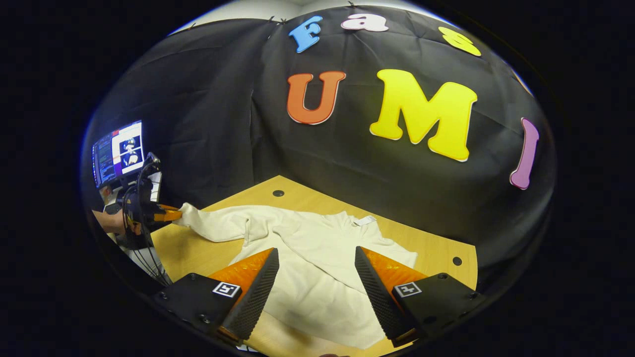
The distance between the camera and the point at (370, 81) comes out to 430 mm.
The point at (429, 241) and the point at (227, 254) are 716 mm apart.
In camera coordinates, the point at (429, 241) has a depth of 477 mm.
From where the picture was taken, the point at (237, 134) is about 804 mm away.
The point at (214, 188) appears at a camera distance of 924 mm.
From the viewpoint of this photo, the point at (420, 235) is 509 mm away.
The z-distance from the camera to the point at (227, 254) is 360 mm.
